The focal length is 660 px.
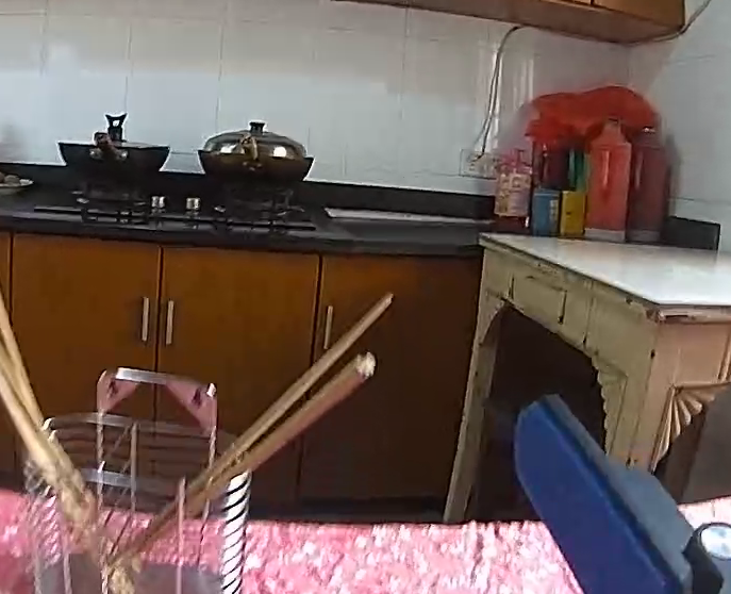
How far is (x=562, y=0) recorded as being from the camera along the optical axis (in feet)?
5.698

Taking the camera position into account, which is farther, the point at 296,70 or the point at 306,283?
the point at 296,70

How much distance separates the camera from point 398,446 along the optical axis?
5.587ft

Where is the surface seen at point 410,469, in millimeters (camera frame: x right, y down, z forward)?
(130, 465, 1728)

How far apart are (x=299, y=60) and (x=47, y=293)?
3.558ft

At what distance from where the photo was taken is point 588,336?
1.030m

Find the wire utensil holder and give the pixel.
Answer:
[144, 542]

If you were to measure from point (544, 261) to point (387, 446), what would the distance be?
718mm

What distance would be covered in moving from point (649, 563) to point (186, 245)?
1481 mm

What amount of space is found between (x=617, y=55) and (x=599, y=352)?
5.380 feet

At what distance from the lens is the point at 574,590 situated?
50.2 cm

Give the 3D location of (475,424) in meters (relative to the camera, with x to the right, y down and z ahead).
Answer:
(0.279, 0.318, 1.605)

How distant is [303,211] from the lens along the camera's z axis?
1.911 metres

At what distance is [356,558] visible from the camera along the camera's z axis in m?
0.527

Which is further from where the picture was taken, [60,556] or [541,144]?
[541,144]

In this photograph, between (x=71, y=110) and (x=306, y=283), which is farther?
(x=71, y=110)

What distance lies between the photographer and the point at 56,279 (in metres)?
1.436

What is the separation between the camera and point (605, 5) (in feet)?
5.780
